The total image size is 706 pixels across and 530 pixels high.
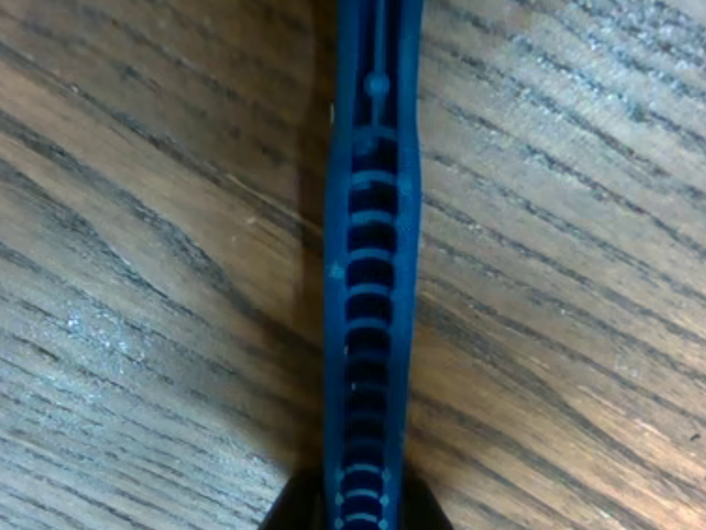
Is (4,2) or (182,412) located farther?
(182,412)

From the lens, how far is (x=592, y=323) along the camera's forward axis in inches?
3.30

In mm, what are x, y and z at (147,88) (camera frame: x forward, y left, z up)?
(71, 24, 20)

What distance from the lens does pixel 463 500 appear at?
9.5cm

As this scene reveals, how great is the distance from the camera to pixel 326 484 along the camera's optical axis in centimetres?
8.8

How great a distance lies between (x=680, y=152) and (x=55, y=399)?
9.1 centimetres

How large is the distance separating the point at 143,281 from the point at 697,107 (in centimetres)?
7.3

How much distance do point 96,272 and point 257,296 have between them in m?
0.021

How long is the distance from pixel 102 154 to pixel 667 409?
86mm

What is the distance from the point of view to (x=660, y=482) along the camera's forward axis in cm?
9.4

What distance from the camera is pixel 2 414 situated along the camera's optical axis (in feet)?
0.288

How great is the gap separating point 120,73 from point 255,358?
4.0 centimetres

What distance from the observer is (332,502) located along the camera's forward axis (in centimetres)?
8.8

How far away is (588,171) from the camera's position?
76mm

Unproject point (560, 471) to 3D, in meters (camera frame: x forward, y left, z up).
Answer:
(0.093, -0.032, -0.032)

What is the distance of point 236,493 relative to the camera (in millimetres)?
94

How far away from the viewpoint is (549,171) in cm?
7.6

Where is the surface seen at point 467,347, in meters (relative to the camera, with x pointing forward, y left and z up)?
(0.085, -0.016, -0.012)

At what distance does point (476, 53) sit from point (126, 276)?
5.2cm

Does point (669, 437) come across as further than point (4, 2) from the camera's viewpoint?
Yes
